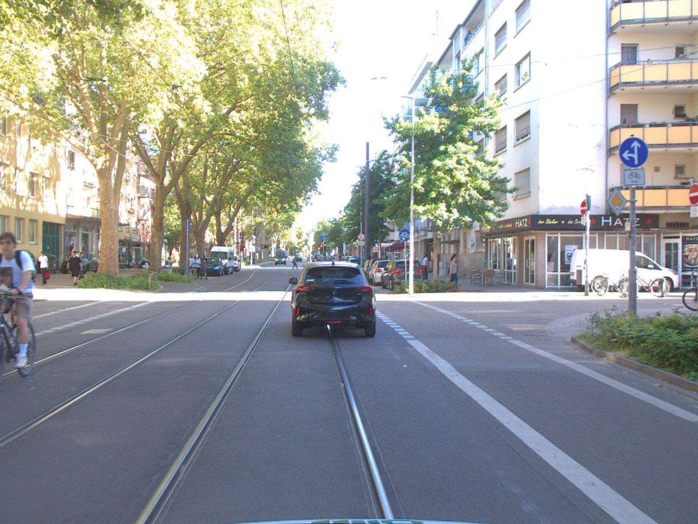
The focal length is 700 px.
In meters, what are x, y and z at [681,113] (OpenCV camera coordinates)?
(16.10, -6.86, 34.51)

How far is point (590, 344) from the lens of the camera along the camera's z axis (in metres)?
12.9

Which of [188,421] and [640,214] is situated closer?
[188,421]

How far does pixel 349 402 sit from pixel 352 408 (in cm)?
29

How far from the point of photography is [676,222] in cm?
3435

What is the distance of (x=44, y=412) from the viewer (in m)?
7.00

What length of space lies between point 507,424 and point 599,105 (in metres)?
30.3

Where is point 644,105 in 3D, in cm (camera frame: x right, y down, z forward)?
(1421, -719, 3423)

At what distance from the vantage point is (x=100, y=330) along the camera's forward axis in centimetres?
1498

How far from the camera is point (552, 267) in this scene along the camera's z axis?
35.0m

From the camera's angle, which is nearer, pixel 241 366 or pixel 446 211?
pixel 241 366

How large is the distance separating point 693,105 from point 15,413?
115ft

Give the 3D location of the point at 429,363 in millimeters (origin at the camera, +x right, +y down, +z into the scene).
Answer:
(1213, 1456, 10598)

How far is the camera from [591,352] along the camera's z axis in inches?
486

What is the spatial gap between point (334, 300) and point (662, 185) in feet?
80.9

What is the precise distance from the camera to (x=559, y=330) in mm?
15716

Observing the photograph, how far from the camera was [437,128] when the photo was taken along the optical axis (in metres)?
32.2

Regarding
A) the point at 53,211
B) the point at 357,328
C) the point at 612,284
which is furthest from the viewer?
the point at 53,211

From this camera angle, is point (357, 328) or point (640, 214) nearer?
point (357, 328)

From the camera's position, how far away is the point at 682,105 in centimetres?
3443

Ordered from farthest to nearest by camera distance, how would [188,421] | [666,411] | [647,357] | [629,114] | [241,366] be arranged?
[629,114], [647,357], [241,366], [666,411], [188,421]

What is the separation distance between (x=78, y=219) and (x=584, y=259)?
151ft

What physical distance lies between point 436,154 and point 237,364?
79.8 ft
